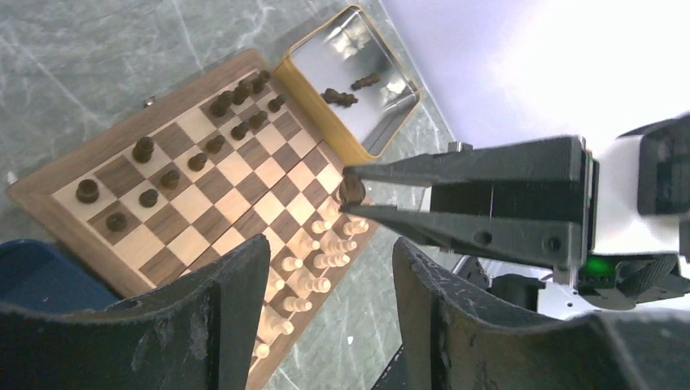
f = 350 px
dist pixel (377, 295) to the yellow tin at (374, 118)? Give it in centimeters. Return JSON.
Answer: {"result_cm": 27.9}
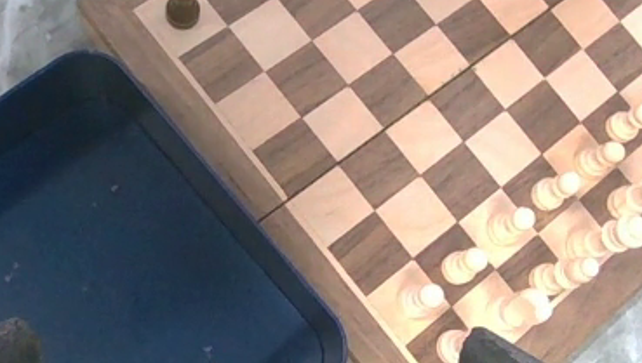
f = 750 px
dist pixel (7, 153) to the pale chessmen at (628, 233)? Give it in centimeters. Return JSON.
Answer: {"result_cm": 29.5}
